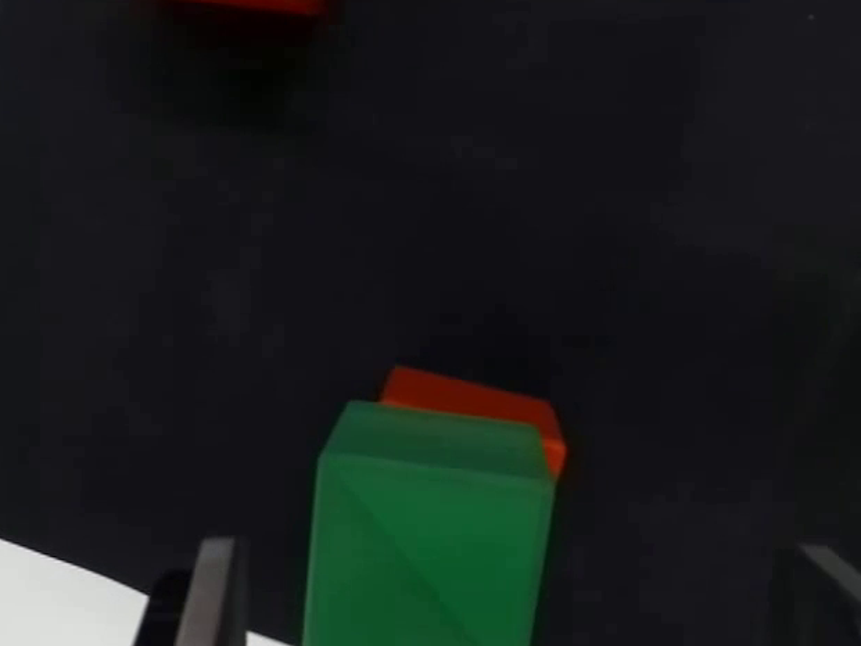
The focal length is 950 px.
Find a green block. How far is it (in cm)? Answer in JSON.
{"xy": [430, 521], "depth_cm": 19.9}
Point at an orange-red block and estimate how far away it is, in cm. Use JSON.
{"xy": [436, 386], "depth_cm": 27.9}
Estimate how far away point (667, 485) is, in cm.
29.4
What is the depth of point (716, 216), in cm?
26.9
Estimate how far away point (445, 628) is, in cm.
20.6
